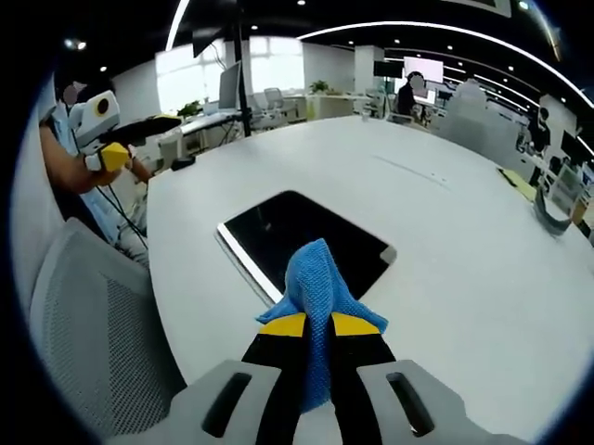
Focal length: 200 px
| the spot at (x=368, y=222) depth from viewpoint (inches) | 11 |
| the spot at (x=247, y=97) distance to camera (inches) | 97 |
| the spot at (x=453, y=294) camera depth (inches) | 7 |
| depth to the spot at (x=226, y=288) (inches) | 8 |
| the spot at (x=199, y=268) depth from viewpoint (inches) | 9 |
| the spot at (x=368, y=222) to the spot at (x=199, y=268) straight line (inches) | 10 |
